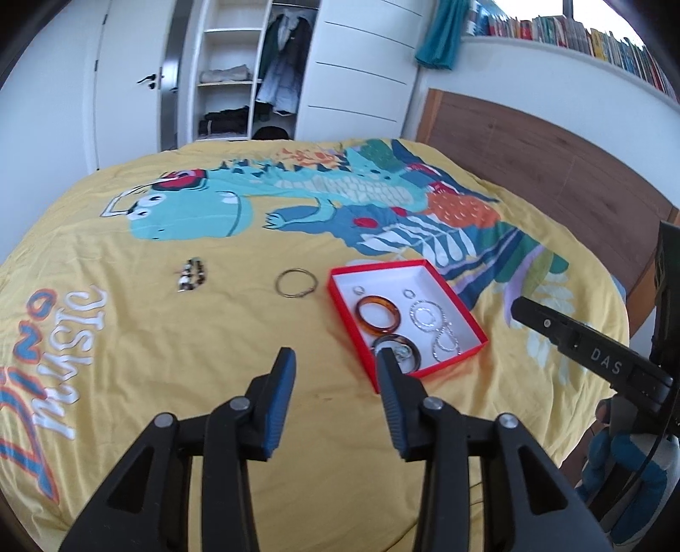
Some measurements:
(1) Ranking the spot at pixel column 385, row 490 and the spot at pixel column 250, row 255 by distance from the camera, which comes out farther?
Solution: the spot at pixel column 250, row 255
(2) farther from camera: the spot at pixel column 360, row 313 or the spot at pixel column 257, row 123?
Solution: the spot at pixel column 257, row 123
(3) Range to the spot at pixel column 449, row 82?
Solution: around 111.6 centimetres
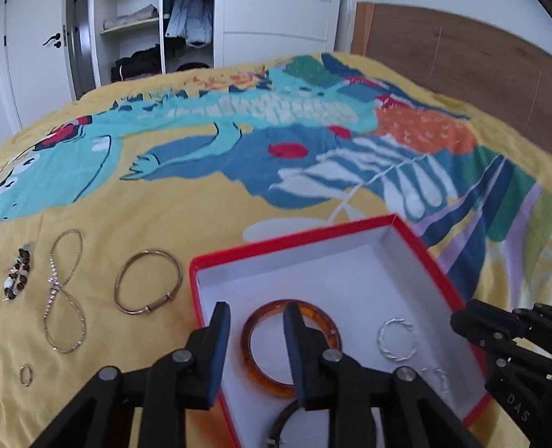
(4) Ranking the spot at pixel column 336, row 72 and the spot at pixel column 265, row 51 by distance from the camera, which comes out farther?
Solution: the spot at pixel column 265, row 51
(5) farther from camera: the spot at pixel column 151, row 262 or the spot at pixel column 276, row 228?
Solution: the spot at pixel column 276, row 228
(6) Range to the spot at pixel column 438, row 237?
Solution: around 26.3 centimetres
